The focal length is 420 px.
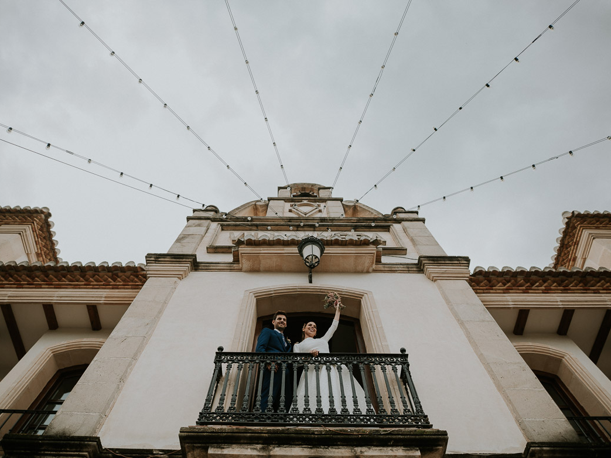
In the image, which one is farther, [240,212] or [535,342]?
[240,212]

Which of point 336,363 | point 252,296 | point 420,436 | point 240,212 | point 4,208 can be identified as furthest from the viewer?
point 4,208

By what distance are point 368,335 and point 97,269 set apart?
5.31 meters

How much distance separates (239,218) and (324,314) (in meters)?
3.96

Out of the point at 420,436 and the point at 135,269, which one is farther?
the point at 135,269

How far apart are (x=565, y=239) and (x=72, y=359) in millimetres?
16738

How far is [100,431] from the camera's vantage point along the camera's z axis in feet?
15.5

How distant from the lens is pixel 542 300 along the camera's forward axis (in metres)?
8.04

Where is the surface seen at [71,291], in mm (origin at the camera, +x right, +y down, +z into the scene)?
(-4464, 1193, 7942)

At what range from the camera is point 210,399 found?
4637 millimetres

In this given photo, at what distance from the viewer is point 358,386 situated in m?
5.29

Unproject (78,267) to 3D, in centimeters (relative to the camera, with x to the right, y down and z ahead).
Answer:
(-442, 76, 808)

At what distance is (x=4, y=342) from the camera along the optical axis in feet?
27.1

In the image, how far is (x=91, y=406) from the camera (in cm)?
496

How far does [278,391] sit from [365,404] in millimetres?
1120

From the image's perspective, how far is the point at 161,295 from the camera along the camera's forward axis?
711 cm

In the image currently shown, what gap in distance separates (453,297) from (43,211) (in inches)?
627

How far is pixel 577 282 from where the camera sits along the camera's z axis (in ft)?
26.9

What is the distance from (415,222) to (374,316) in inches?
173

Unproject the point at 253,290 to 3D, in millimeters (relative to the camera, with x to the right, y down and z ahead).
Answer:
(-941, 1115, 7554)

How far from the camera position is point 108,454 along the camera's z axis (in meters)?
4.38

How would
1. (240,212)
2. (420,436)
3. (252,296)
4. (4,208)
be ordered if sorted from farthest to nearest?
(4,208) → (240,212) → (252,296) → (420,436)

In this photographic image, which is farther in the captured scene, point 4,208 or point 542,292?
point 4,208
